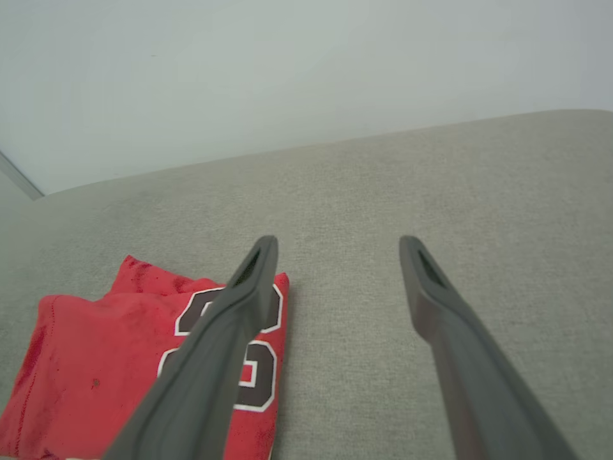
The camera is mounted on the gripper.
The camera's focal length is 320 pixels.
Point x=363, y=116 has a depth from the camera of 24.6 in.
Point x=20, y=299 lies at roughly 15.2 in from the camera.
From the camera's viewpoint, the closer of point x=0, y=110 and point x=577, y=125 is point x=577, y=125.
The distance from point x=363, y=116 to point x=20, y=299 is 23.5 in.
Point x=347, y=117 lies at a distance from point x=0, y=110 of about 32.2 in.
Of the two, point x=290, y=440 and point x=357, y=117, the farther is point x=357, y=117.
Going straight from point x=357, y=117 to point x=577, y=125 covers 14.5 in.
